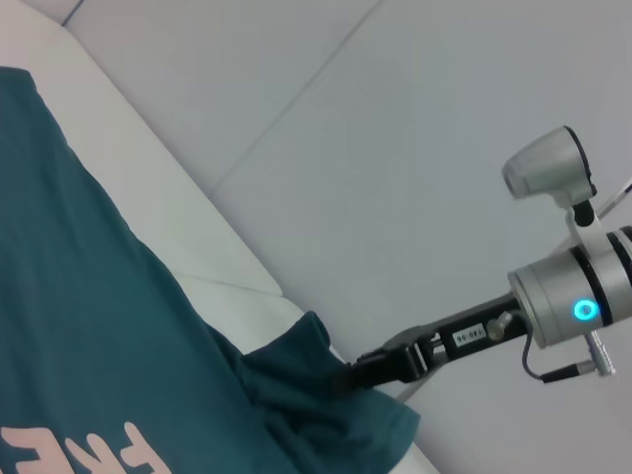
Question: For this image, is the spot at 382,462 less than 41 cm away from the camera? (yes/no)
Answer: No.

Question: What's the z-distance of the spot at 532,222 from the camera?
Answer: 82.1 cm.

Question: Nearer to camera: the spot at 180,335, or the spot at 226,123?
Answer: The spot at 180,335.

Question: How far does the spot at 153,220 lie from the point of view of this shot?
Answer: 74.3 cm.

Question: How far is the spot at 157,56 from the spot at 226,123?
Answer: 15.7 cm.

